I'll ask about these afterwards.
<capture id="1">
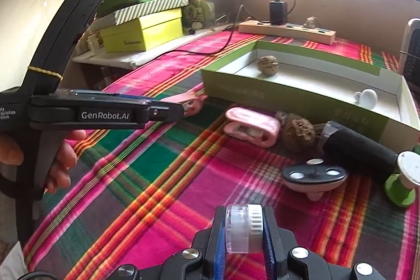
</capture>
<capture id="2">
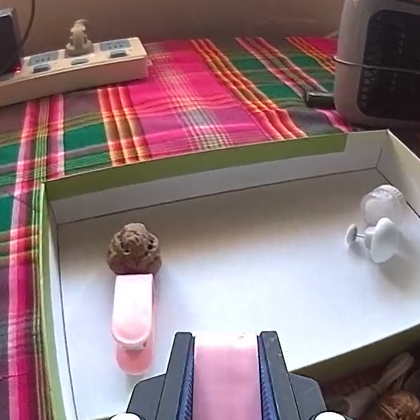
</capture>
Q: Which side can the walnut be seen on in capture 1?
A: right
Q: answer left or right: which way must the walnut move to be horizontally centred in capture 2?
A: right
